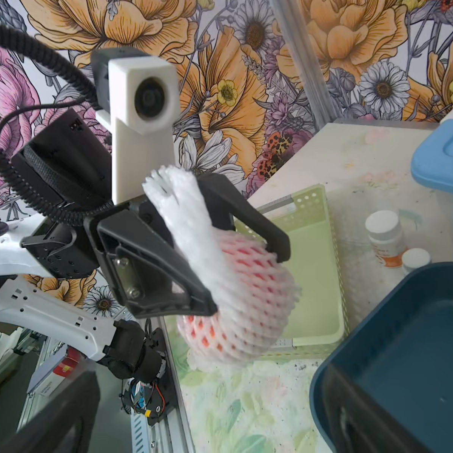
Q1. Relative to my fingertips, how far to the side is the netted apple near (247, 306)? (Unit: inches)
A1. right by 0.7 inches

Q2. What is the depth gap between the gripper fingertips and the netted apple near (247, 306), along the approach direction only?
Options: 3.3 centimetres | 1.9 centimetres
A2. 3.3 centimetres

